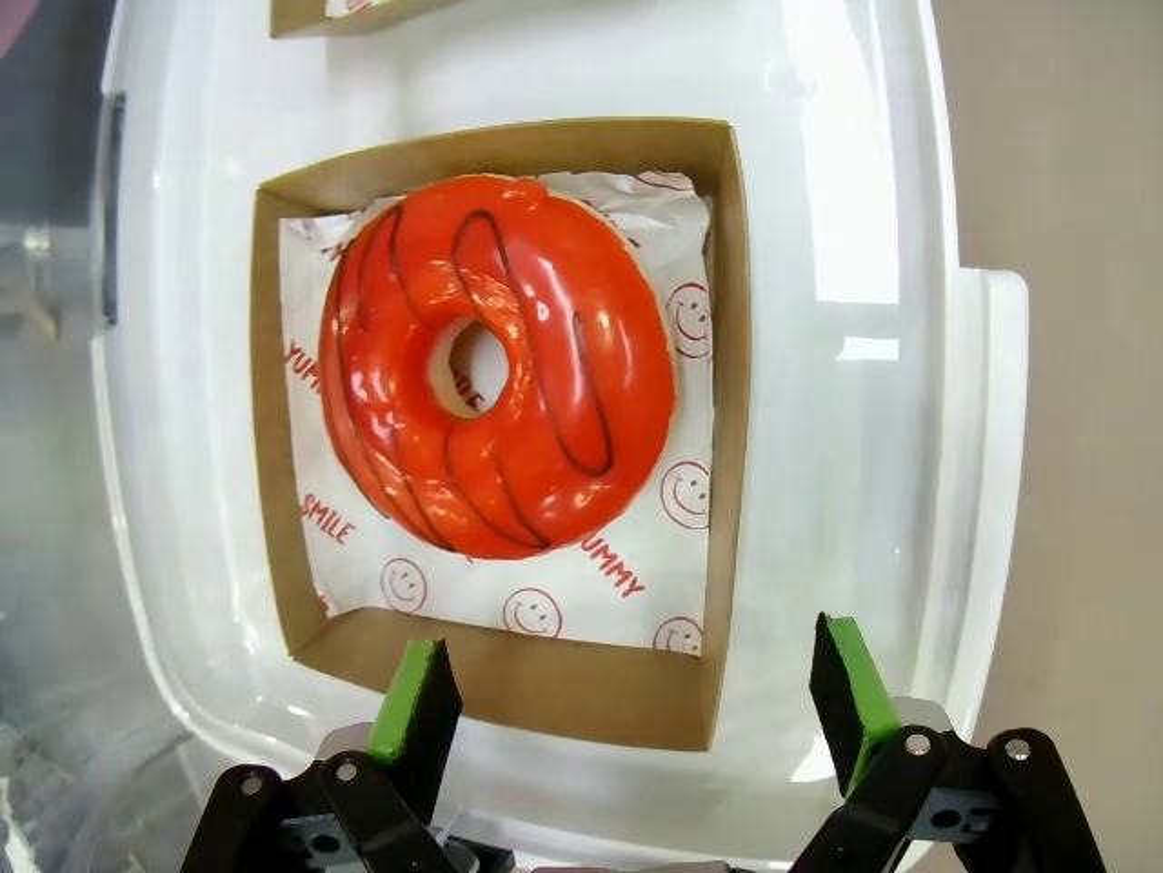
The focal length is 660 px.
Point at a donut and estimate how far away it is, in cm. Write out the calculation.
Position in the image: (515, 481)
Edges: (444, 182), (541, 551)
Apparent size = √((541 - 444)² + (551 - 182)²) = 382 px
Actual size ≈ 8.8 cm
Depth = focal length · actual size / apparent size = 660 · 8.8 / 382 = 15.2 cm
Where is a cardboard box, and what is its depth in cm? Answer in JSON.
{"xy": [620, 695], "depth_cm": 16.9}
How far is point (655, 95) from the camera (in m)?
0.153
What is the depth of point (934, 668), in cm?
13.5
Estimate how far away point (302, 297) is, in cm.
17.7
